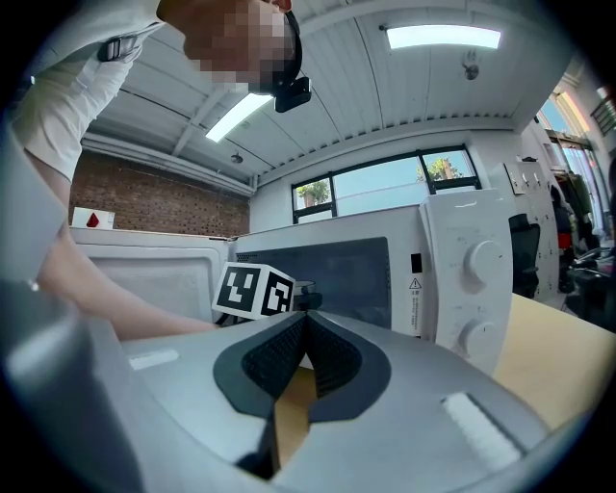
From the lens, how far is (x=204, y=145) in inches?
73.65

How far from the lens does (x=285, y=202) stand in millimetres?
2931

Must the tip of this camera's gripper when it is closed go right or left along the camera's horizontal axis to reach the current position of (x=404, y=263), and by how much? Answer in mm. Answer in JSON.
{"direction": "right", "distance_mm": 114}

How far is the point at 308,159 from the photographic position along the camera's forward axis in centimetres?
257.3

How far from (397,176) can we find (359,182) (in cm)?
66.2

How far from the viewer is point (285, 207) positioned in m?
2.939

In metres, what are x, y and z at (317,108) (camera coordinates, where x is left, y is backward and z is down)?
(-0.111, -1.577, -1.875)

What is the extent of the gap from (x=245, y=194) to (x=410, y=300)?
365.4 centimetres

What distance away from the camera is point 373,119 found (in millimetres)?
1752

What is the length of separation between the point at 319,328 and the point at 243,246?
0.217 meters

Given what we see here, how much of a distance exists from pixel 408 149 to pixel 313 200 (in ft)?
6.519

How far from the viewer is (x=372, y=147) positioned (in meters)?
2.171

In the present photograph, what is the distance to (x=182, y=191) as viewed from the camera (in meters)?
2.076

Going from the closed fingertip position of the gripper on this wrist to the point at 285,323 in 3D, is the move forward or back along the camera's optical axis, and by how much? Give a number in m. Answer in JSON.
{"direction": "back", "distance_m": 0.022}

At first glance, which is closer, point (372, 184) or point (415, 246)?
point (415, 246)

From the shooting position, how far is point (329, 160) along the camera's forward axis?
8.298 ft

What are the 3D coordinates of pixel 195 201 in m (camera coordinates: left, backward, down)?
(2.168, -2.318, -0.808)

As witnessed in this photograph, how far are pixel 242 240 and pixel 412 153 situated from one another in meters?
3.002

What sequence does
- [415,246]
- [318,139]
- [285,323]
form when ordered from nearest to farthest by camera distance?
[285,323], [415,246], [318,139]

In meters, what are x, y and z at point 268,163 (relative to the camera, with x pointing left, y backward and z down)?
(0.850, -2.732, -1.674)

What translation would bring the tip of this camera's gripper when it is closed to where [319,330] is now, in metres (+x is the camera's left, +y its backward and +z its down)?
(-0.014, 0.020, 0.004)

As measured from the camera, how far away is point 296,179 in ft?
9.464

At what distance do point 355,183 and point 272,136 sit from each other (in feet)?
5.383

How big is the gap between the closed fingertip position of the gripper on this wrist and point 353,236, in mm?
106

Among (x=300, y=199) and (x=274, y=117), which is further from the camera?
(x=300, y=199)

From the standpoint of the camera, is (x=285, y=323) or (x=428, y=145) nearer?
(x=285, y=323)

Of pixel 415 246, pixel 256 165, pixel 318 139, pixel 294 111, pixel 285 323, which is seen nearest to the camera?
pixel 285 323
